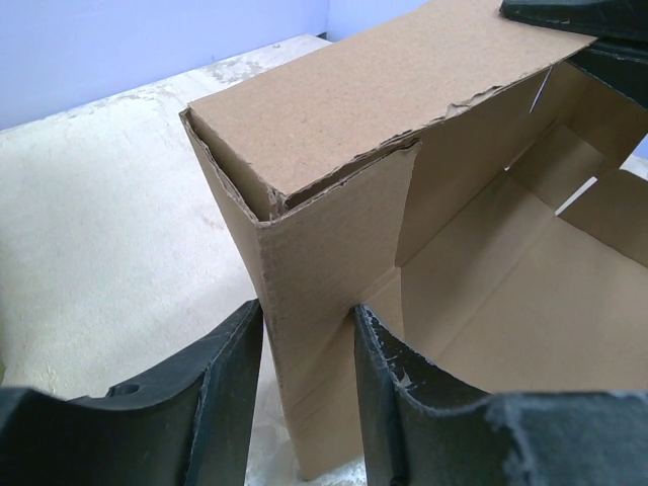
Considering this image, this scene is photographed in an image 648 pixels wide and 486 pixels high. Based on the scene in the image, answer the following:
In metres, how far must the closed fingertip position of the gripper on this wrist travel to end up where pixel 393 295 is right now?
0.033

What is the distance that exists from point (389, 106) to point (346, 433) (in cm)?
15.7

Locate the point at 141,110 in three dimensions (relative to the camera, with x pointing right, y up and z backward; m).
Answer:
(-0.222, 0.158, -0.458)

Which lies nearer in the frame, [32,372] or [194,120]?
[194,120]

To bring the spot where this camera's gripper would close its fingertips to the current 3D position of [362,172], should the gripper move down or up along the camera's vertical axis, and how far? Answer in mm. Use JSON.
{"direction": "up", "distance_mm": 43}

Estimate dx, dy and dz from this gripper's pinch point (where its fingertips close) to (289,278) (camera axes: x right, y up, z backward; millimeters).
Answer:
(-3, 16, 45)

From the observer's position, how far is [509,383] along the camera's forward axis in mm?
255

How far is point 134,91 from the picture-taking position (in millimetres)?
488

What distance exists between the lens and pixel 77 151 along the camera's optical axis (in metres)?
0.391

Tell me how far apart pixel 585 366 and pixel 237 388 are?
0.870 feet

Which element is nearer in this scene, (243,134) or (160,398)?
(160,398)

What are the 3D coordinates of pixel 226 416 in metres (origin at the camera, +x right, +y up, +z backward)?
(-0.023, -0.038, -0.087)

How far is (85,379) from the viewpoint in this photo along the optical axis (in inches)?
9.23

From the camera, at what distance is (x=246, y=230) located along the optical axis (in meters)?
0.096

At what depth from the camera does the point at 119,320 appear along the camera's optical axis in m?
0.265

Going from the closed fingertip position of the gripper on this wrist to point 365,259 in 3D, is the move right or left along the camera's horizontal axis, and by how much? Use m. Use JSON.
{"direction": "right", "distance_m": 0.019}

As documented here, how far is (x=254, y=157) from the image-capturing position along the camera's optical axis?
96mm

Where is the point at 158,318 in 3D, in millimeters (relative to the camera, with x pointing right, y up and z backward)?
(-118, -49, -269)

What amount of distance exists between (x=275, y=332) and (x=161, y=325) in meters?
0.183

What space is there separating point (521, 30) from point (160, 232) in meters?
0.286

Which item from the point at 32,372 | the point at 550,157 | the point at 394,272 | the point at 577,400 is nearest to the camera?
the point at 577,400

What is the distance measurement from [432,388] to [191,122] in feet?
0.312

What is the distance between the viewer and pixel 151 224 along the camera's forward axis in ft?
1.084

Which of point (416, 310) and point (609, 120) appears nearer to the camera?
point (416, 310)

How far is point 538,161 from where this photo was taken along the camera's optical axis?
34.4 cm

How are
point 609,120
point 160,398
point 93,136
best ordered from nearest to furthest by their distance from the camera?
point 160,398
point 609,120
point 93,136

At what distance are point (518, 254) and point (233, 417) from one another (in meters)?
0.292
